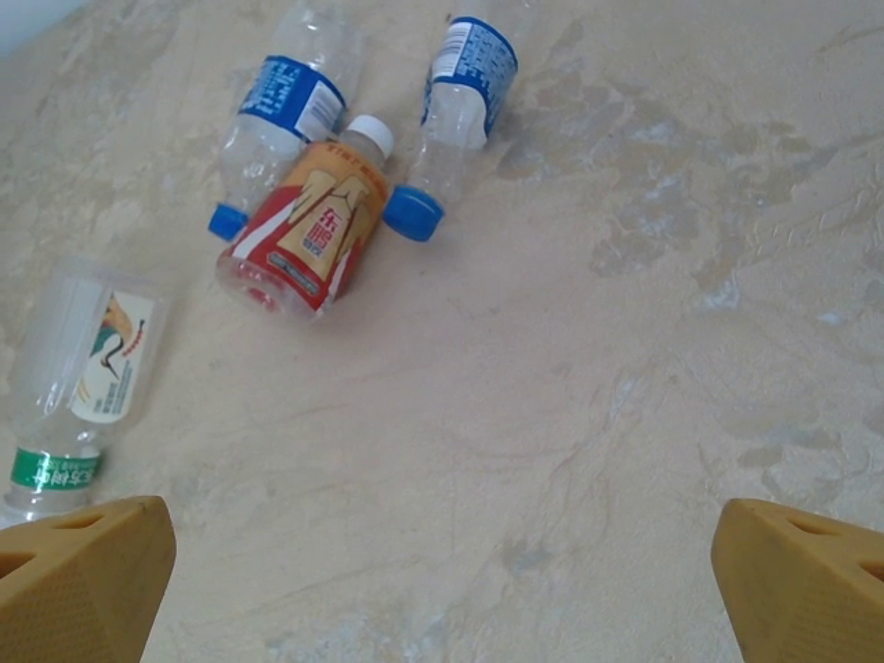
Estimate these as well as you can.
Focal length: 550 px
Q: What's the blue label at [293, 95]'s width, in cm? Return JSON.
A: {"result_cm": 5}
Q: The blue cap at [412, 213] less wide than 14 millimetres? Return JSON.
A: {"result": false}
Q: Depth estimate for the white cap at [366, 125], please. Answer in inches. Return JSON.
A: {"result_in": 13}
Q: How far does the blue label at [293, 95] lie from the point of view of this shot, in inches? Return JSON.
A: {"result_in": 13}
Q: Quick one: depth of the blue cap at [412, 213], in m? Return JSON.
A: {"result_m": 0.29}
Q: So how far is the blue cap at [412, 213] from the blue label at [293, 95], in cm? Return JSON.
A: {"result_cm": 11}
